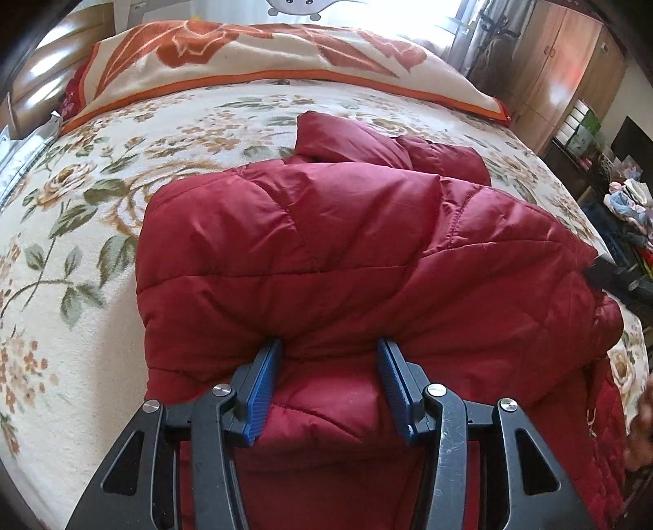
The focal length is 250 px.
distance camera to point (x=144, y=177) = 9.0 inches.
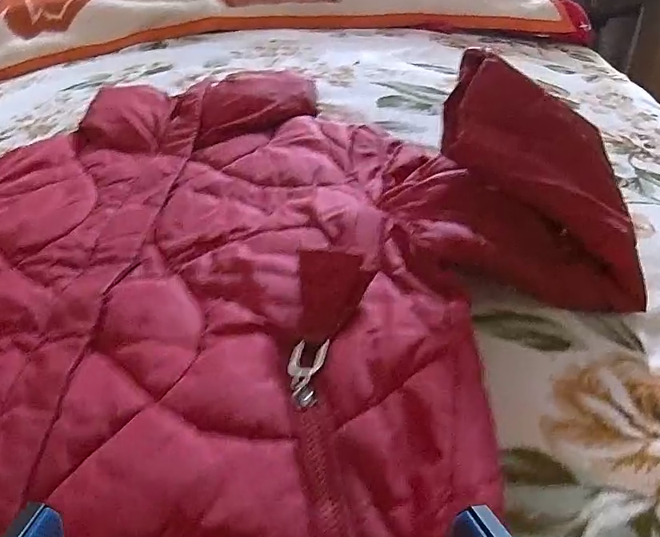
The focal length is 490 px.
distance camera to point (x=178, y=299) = 10.9 inches.
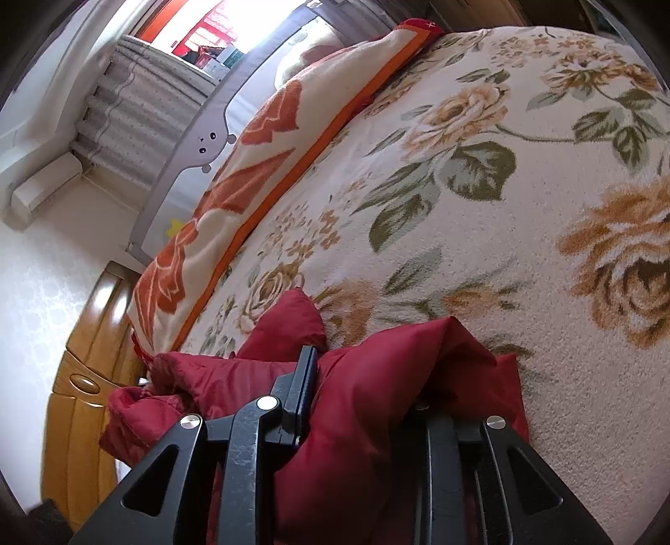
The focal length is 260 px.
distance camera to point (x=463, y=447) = 2.5 inches.
